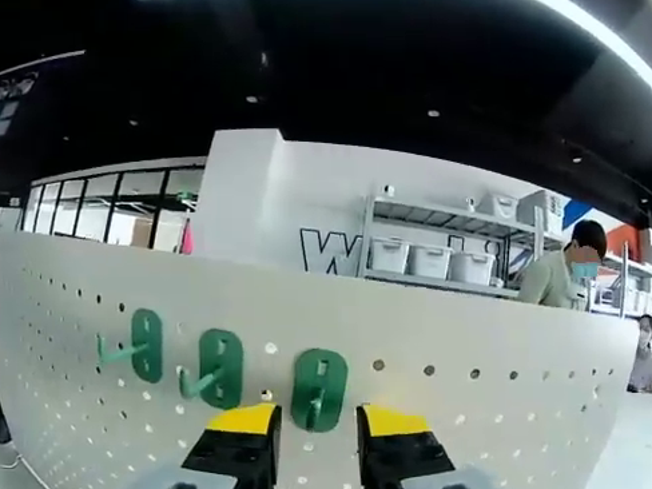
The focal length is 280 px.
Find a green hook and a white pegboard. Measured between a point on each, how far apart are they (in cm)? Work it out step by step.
Green hook: at (319, 392), depth: about 12.7 cm
White pegboard: at (432, 386), depth: about 12.1 cm
Gap in the image plane: about 5.5 cm
Depth gap = 12.7 - 12.1 = 0.6 cm
Straight-line distance = sqrt(gap in the image plane^2 + depth gap^2) = sqrt(5.5^2 + 0.6^2) = 5.5 cm
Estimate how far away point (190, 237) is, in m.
2.494
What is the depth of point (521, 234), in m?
2.050
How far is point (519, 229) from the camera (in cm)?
194.9
